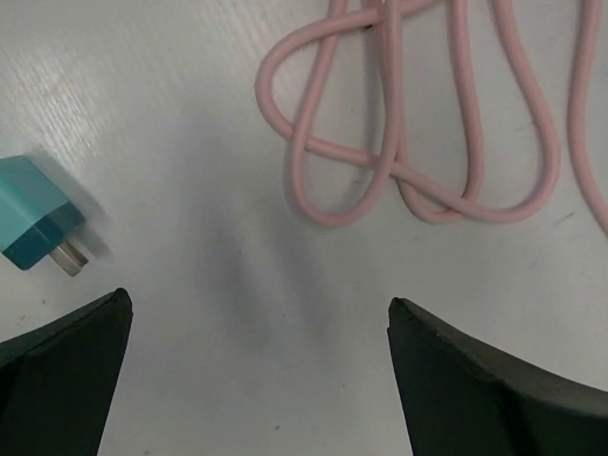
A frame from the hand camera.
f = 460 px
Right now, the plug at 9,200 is 122 mm from the gripper tips.
